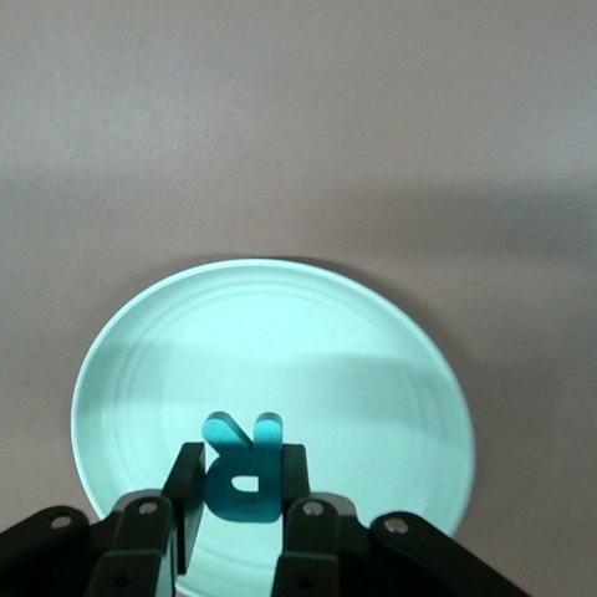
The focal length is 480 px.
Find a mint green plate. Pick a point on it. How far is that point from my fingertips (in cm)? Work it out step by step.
Where the fingertips would meet: at (242, 486), depth ≈ 16.4 cm
Mint green plate: at (245, 338), depth ≈ 24.7 cm
Ahead = object depth - fingertip depth = 24.7 - 16.4 = 8.3 cm
Right of the fingertips ≈ -0.3 cm
Down from the fingertips ≈ -4.4 cm
Distance = √(ahead² + right² + down²) = √(8.3² + (-0.3)² + (-4.4)²) = 9.4 cm
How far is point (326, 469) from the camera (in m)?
0.259
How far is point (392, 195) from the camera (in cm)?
22.4
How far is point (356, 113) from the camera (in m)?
0.216
